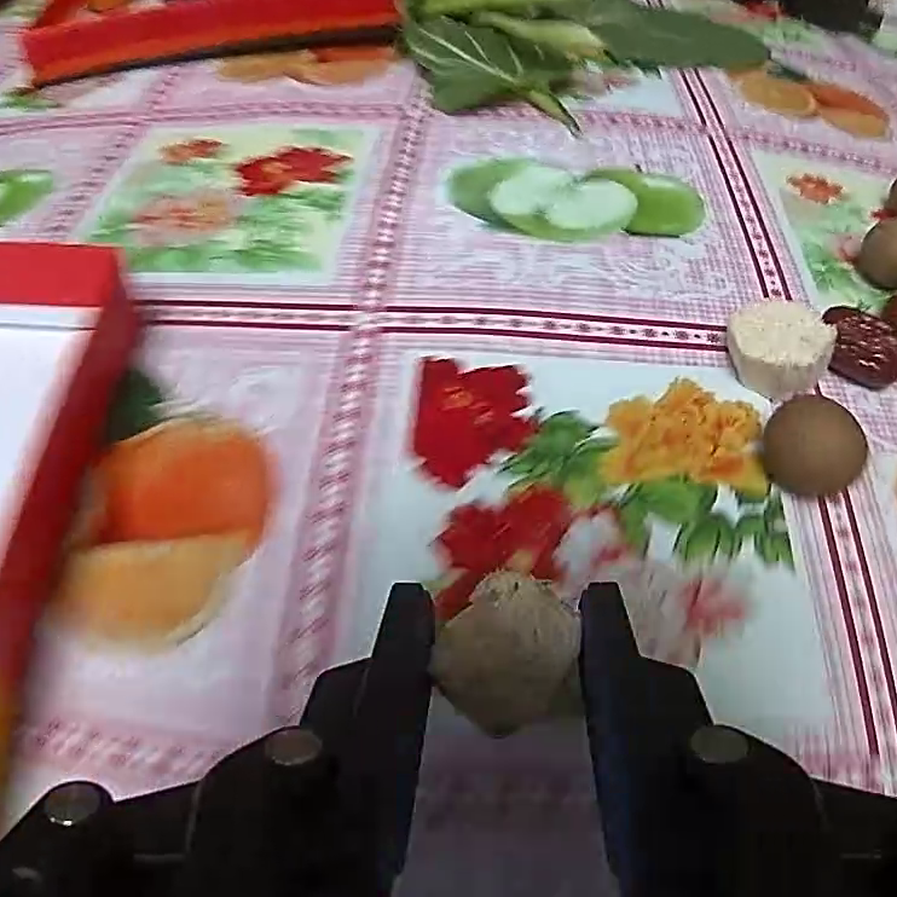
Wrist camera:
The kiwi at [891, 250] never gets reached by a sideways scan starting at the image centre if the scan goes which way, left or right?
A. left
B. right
A. left

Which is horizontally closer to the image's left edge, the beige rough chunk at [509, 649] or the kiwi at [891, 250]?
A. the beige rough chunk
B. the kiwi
A. the beige rough chunk

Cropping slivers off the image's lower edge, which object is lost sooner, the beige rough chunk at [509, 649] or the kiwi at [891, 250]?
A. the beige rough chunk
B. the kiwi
A. the beige rough chunk

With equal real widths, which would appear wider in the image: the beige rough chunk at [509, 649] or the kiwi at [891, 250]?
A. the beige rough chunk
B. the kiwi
A. the beige rough chunk

